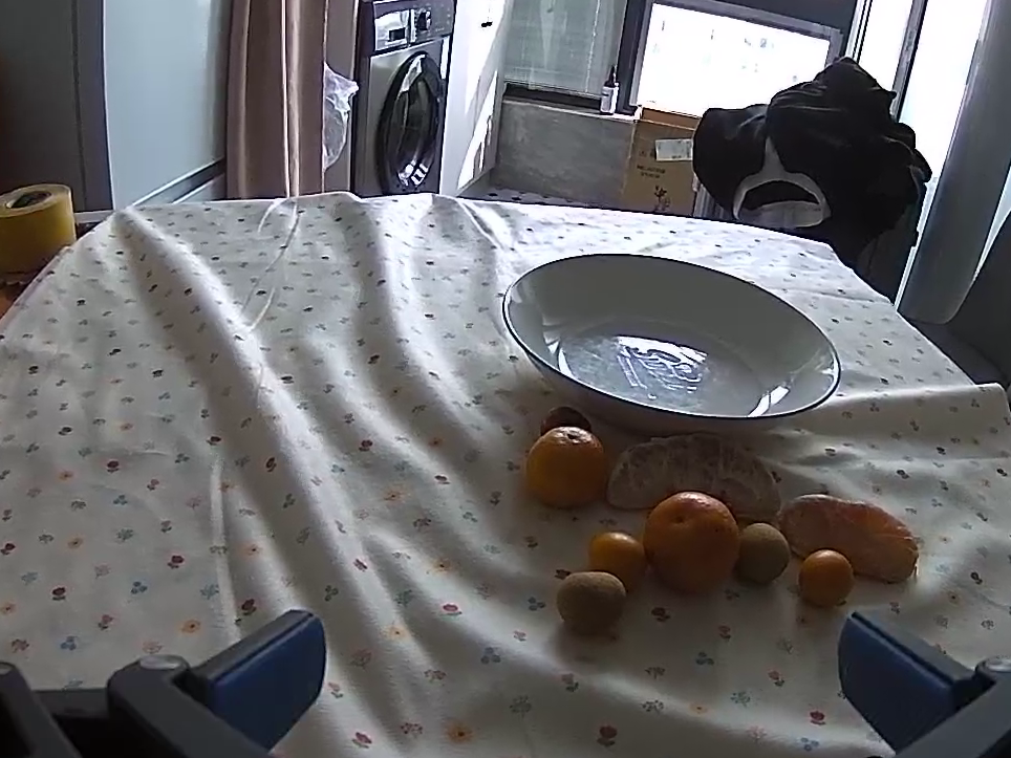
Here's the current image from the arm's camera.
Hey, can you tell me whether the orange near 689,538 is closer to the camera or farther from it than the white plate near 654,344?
closer
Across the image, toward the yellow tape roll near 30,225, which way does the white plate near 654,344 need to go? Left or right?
left
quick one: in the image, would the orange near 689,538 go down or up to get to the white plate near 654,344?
up
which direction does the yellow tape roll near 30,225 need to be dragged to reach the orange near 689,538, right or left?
right
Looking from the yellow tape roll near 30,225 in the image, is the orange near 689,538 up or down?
down
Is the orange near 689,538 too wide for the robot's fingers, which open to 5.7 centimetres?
no
